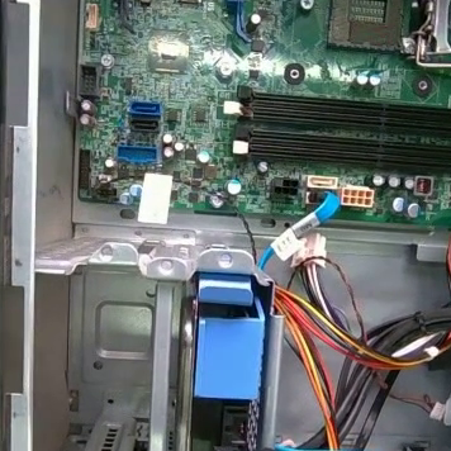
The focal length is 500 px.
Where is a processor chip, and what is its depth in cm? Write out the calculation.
Pixel: (366, 20)
Edge pixels: (331, 7), (403, 13)
Span in pixels = sqrt((403 - 331)^2 + (13 - 7)^2) = 72 px
True span ≈ 4.1 cm
Depth = focal length * true span / span in pixels = 500 * 4.1 / 72 = 28.5 cm
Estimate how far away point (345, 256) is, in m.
0.31
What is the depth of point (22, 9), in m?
0.13
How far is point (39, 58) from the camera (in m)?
0.14
